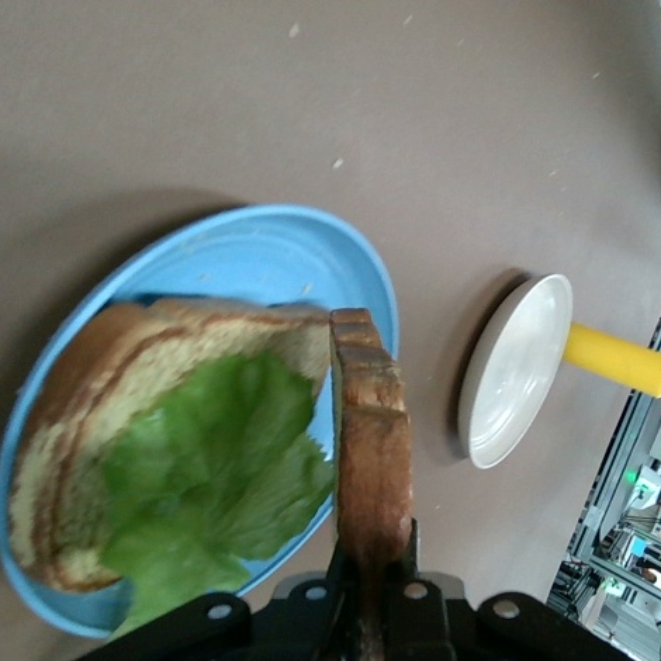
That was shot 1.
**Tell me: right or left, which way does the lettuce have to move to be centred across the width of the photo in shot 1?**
Right.

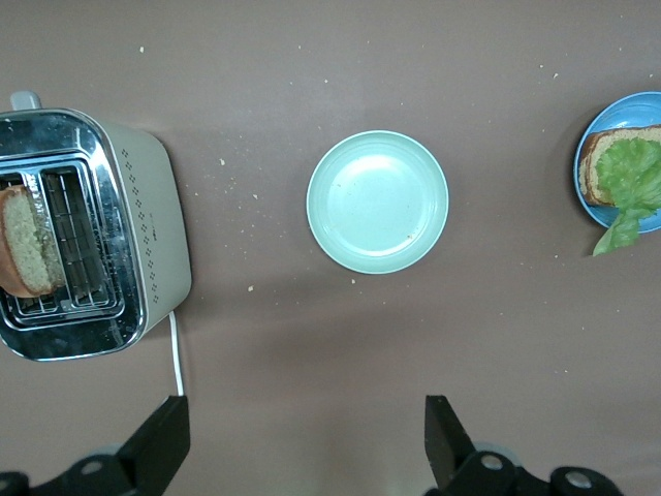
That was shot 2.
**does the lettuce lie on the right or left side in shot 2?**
Right.

